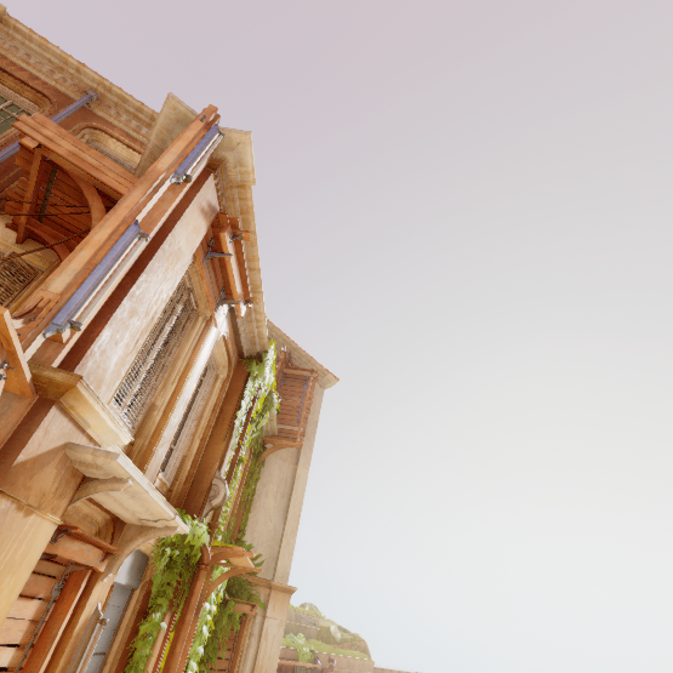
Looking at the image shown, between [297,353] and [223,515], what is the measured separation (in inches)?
307

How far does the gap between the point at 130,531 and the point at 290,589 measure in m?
9.89

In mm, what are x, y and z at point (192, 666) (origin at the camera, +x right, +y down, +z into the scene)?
(-3269, 7418, 9318)

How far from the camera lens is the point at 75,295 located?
3342mm

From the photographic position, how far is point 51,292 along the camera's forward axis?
3.22 meters

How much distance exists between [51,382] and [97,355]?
2.24 feet

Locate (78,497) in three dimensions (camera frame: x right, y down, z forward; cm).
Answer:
(-253, 156, 400)

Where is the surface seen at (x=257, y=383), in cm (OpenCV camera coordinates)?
(-205, 118, 1018)

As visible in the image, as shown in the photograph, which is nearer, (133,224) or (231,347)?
(133,224)

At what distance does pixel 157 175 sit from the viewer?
14.2ft

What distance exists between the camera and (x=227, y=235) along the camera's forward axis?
21.7 ft

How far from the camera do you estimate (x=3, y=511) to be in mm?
3120

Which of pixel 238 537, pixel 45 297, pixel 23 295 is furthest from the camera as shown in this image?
pixel 238 537

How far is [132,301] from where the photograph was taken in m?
4.51

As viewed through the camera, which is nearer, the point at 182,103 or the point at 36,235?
the point at 182,103

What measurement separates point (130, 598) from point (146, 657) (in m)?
0.89

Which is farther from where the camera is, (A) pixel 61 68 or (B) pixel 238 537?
(B) pixel 238 537

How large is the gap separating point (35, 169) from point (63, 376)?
14.7 ft

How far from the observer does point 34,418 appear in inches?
131

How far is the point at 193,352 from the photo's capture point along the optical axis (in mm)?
7273

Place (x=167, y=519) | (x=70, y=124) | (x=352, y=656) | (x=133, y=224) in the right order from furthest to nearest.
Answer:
1. (x=352, y=656)
2. (x=70, y=124)
3. (x=167, y=519)
4. (x=133, y=224)

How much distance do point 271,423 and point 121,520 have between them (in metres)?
8.61

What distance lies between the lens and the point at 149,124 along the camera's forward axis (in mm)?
10009
